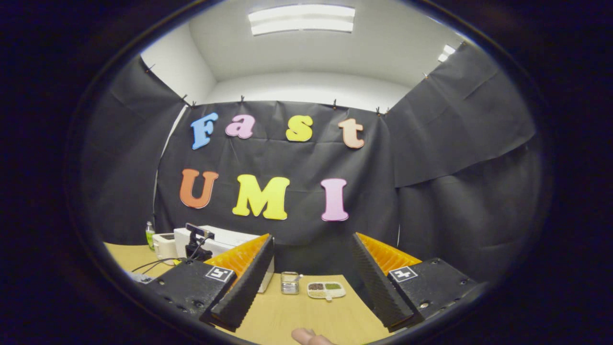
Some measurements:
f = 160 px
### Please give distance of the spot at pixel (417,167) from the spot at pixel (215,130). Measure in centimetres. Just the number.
158.4

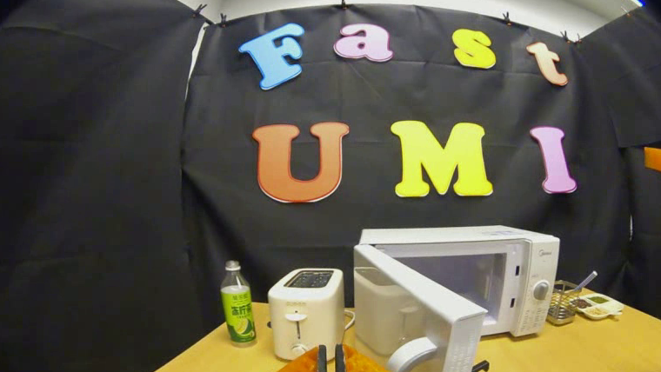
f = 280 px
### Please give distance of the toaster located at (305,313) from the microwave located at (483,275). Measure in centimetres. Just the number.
40.0

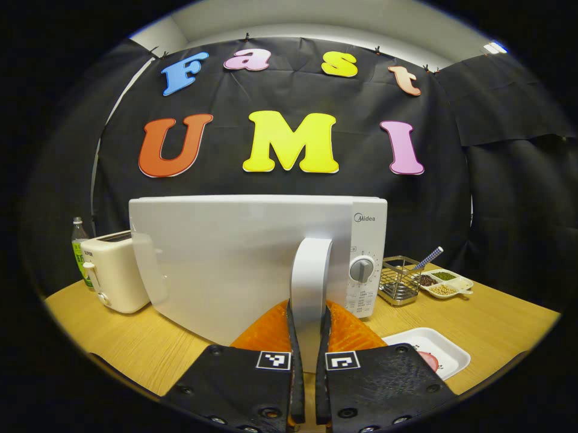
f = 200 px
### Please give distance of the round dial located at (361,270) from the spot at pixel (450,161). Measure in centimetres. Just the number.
83.0

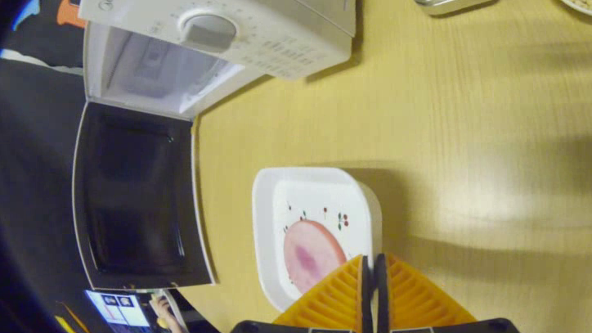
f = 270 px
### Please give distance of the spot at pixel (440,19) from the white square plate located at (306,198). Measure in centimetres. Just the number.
20.9

